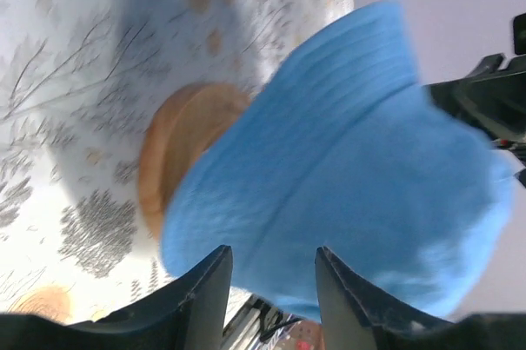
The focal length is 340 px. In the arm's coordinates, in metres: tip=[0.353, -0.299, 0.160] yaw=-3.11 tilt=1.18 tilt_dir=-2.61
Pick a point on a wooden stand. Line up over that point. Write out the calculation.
Wooden stand: pixel (175, 151)
Going straight down, the gripper lands at: (69, 199)
Error right in the image ≈ 0.070 m
Error up in the image ≈ 0.016 m
Image right, in the arm's axes = (cos(yaw), sin(yaw)) = (cos(-3.11), sin(-3.11)) = (-1.000, -0.032)
Image up, in the arm's axes = (-sin(yaw), cos(yaw)) = (0.032, -1.000)
Move = error right × image right + error up × image up = 0.070 × (-1.000, -0.032) + 0.016 × (0.032, -1.000) = (-0.069, -0.018) m
Target = tip + move = (0.353, -0.299) + (-0.069, -0.018) = (0.284, -0.317) m
Length of the move = √((-0.069)² + (-0.018)²) = 0.071 m
Lined up before moving (within 0.02 m)? 0.071 ≥ 0.02, so no
